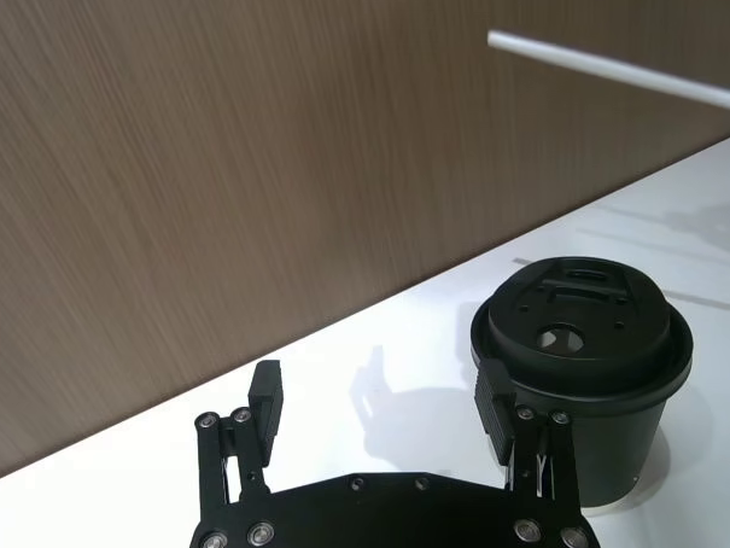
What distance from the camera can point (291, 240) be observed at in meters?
0.377

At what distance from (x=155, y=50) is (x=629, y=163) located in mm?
487

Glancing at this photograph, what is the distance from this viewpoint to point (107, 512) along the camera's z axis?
11.64 inches

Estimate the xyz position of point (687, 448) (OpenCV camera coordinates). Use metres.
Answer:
(0.172, 0.093, 0.251)

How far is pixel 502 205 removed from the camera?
18.35 inches

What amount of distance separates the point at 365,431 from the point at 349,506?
19.8 cm

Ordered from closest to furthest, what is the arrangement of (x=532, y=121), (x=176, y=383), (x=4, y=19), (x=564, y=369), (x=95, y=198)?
(x=564, y=369), (x=4, y=19), (x=95, y=198), (x=176, y=383), (x=532, y=121)

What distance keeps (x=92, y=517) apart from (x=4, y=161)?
0.224m

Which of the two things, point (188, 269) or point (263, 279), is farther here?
point (263, 279)

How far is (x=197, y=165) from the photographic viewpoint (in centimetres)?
32.3

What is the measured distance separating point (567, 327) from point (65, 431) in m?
0.358

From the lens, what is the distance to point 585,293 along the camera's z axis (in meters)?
0.210

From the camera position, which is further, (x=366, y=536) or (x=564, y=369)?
(x=564, y=369)

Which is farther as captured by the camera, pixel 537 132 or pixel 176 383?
pixel 537 132

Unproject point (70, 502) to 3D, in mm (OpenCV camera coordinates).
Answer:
(-194, 151, 307)

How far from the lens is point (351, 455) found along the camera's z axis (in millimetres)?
295

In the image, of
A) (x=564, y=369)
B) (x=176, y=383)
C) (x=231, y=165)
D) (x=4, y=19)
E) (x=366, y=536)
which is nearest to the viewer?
(x=366, y=536)

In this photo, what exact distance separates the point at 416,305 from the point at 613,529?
0.227m

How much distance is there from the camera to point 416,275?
45.1 centimetres

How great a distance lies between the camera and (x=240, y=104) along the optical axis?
0.322m

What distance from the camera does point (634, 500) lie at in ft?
0.763

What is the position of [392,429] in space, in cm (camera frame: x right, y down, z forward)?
(1.8, 10.0, 30.6)

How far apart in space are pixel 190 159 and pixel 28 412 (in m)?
0.214
